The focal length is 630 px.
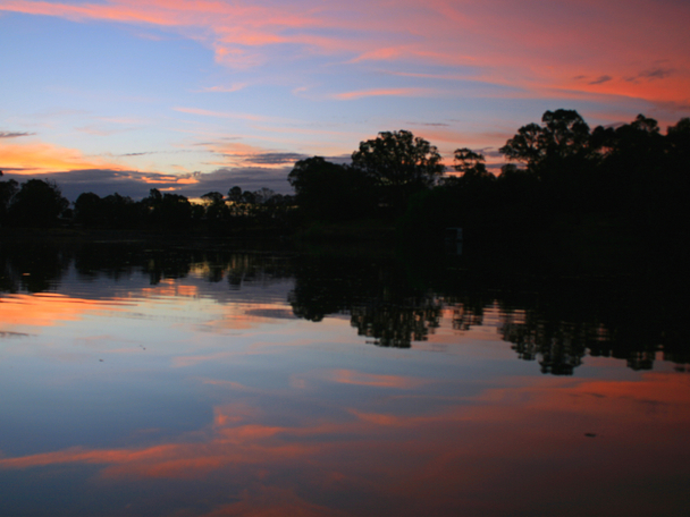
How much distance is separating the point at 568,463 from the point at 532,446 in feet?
1.41

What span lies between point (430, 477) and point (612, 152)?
80.0 m

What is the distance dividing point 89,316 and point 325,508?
9920 mm

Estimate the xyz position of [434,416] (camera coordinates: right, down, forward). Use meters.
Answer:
(0.95, 1.68, 6.67)

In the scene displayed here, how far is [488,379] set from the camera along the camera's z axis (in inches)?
320

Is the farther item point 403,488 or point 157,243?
point 157,243

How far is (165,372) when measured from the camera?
27.6ft

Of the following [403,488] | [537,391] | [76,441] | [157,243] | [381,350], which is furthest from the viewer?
[157,243]

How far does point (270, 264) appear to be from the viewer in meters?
32.0

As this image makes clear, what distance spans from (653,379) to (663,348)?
7.36ft

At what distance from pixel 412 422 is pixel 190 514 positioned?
101 inches

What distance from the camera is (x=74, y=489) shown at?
16.5ft

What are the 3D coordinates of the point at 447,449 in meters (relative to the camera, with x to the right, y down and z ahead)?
(0.94, 1.75, 5.76)

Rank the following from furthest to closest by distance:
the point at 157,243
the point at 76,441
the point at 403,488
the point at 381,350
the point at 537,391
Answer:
1. the point at 157,243
2. the point at 381,350
3. the point at 537,391
4. the point at 76,441
5. the point at 403,488

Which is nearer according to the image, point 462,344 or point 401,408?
point 401,408

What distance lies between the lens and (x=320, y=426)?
6.32 m

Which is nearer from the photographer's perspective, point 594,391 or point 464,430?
point 464,430

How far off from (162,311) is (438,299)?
268 inches

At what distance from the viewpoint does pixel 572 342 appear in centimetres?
1045

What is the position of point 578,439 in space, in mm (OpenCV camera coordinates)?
(2234, 1734, 5982)

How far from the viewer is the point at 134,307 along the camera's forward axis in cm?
1459

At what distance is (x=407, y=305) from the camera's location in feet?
49.8

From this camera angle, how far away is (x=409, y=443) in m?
5.90
